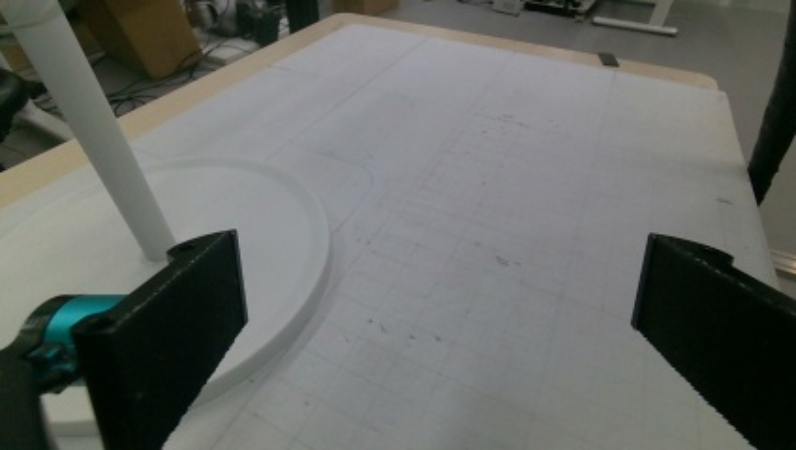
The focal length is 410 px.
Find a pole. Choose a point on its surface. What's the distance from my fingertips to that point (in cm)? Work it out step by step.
Where the fingertips would meet: pixel (432, 252), depth ≈ 11.4 cm
Pole: pixel (104, 160), depth ≈ 19.9 cm
Forward = object depth − fingertip depth = 19.9 − 11.4 = 8.5 cm
Right of the fingertips ≈ -15.4 cm
Down from the fingertips ≈ -3.9 cm
Straight-line distance = √(forward² + right² + down²) = √(8.5² + (-15.4)² + (-3.9)²) = 18.0 cm
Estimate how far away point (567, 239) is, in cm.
28.4
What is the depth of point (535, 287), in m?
0.251
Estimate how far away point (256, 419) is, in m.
0.189
